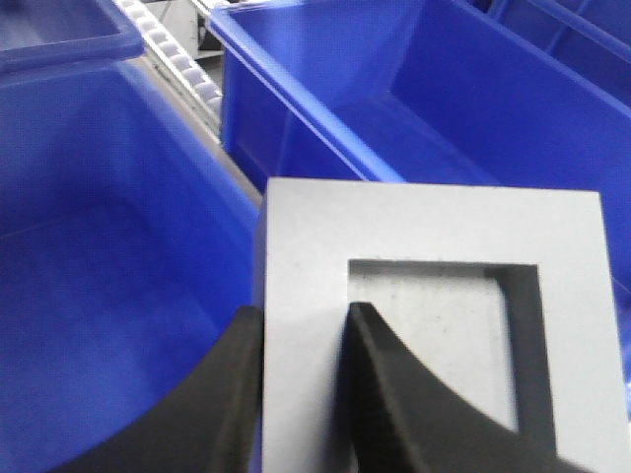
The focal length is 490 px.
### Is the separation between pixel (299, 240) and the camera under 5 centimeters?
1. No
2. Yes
1

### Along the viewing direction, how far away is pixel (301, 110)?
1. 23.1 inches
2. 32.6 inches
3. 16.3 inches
3

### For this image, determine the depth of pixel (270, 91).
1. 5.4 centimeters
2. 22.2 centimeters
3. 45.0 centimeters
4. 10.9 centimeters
3

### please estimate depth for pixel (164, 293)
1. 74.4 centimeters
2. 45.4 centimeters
2

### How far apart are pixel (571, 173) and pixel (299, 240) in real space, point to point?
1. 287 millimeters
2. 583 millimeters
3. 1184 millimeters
2

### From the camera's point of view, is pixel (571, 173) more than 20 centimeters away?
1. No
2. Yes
2

